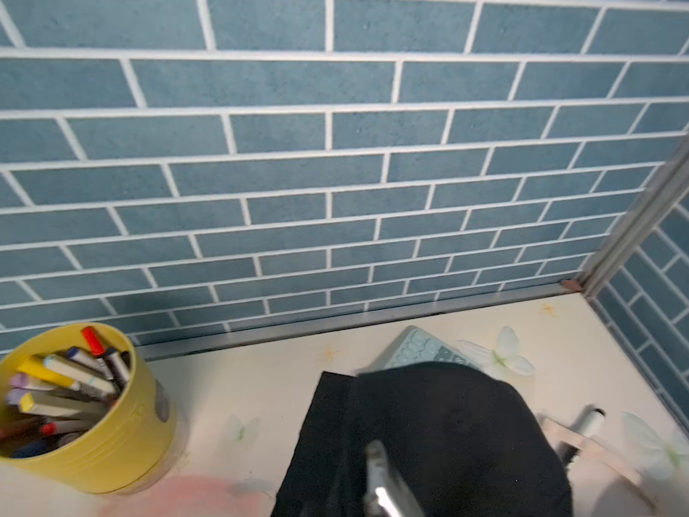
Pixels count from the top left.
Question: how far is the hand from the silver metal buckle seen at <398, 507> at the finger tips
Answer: The silver metal buckle seen at <398, 507> is located 0.6 inches from the end effector's fingertips.

